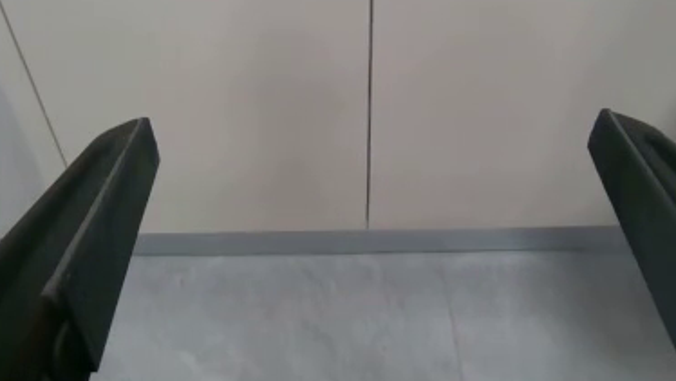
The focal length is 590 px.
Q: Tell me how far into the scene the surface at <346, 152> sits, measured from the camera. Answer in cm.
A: The surface at <346, 152> lies at roughly 78.1 centimeters from the camera.
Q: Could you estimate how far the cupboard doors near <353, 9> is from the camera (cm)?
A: In this image, the depth of the cupboard doors near <353, 9> is roughly 63.5 centimeters.
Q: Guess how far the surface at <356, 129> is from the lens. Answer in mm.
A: From the lens, the surface at <356, 129> is about 754 millimeters away.
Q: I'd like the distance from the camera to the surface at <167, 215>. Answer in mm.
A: The depth of the surface at <167, 215> is 848 millimeters.
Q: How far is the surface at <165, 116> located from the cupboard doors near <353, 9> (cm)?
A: A straight line from the surface at <165, 116> to the cupboard doors near <353, 9> would be 27.0 centimeters long.
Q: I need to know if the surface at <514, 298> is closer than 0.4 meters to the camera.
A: No.
